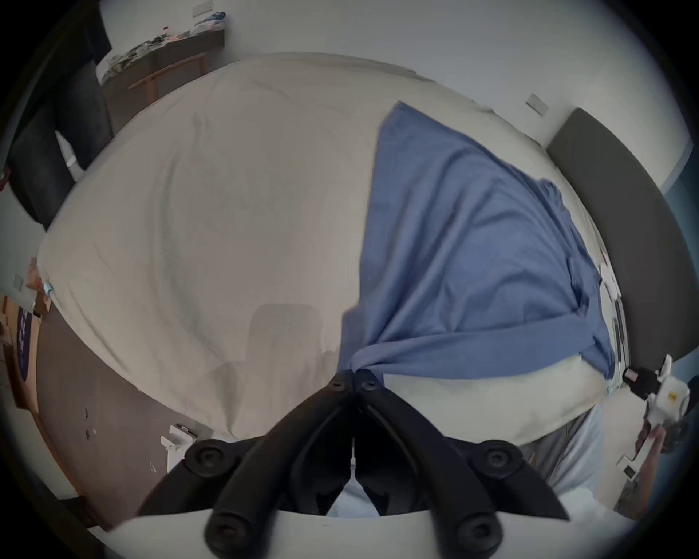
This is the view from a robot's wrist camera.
please estimate depth for the point at [187, 153]
Answer in a sentence. The camera is 24.4 centimeters from the point at [187, 153].
